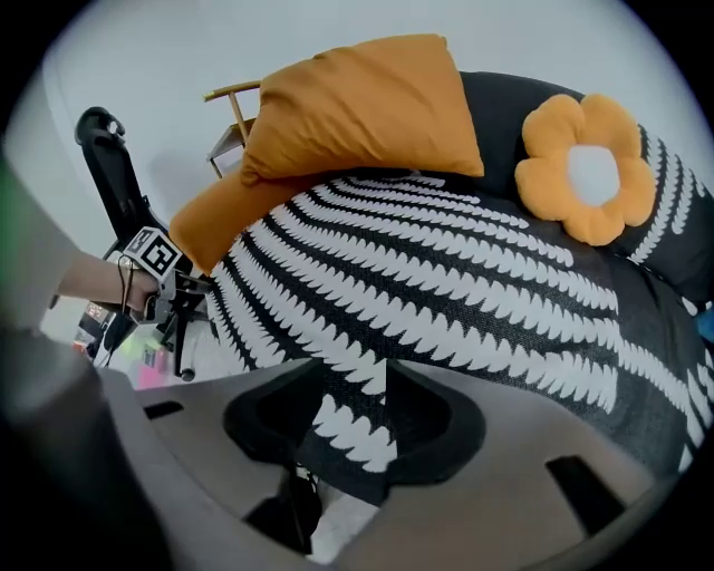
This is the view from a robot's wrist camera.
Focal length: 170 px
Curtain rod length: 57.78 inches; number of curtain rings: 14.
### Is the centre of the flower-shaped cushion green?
No, the centre of the flower-shaped cushion is white.

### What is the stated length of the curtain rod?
57.78 inches

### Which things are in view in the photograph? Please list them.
In view are a flower-shaped cushion, other cushions, a black-and-white patterned fabric surface, a black chair, a wooden-framed piece of furniture, a person's arm, a device bearing a black-and-white square marker, and the gripper.

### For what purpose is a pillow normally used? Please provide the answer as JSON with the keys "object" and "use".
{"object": "pillow", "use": "supporting the head or body while resting"}

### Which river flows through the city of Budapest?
The Danube flows through the city of Budapest.

### Range to pixel (324, 297)? (Unit: centimetres)
20.2 cm

